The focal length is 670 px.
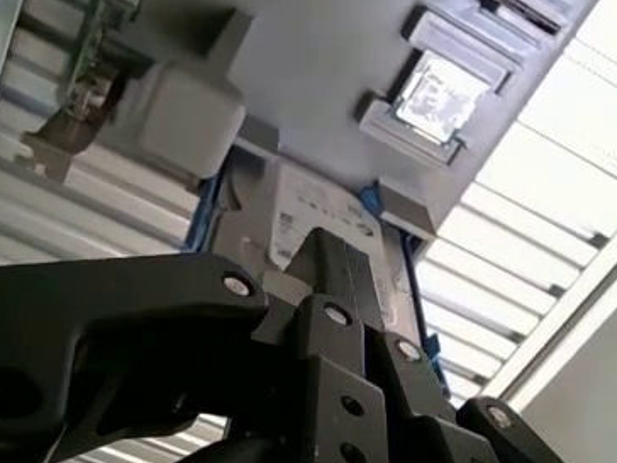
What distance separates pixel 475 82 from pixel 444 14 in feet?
0.115

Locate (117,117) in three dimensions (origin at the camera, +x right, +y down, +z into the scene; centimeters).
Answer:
(-8.8, -5.2, 31.3)

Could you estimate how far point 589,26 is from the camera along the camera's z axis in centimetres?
34.0

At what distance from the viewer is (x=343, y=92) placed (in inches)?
13.71

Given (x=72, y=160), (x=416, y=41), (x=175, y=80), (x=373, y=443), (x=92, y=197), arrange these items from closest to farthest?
(x=373, y=443) < (x=175, y=80) < (x=72, y=160) < (x=416, y=41) < (x=92, y=197)

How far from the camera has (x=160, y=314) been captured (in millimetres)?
93

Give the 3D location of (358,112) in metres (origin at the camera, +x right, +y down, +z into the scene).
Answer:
(0.026, -0.061, 0.353)

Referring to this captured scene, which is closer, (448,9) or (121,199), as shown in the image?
(448,9)

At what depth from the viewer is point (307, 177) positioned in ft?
1.151

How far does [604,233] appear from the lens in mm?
392

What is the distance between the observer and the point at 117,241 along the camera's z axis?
39.6 cm

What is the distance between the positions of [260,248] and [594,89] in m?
0.204

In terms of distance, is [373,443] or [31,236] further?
[31,236]

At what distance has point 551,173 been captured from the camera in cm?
37.6

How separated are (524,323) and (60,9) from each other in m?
0.319

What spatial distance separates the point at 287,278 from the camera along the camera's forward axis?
0.136 m

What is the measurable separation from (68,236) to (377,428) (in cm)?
34.1

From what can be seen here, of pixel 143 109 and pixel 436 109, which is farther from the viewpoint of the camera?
pixel 436 109

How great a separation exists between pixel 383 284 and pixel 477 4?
0.142 meters

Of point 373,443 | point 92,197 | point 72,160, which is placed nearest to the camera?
point 373,443

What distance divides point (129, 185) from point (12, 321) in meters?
0.311

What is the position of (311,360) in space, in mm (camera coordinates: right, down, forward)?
(0, 19, 99)

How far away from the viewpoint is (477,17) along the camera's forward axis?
33.0cm
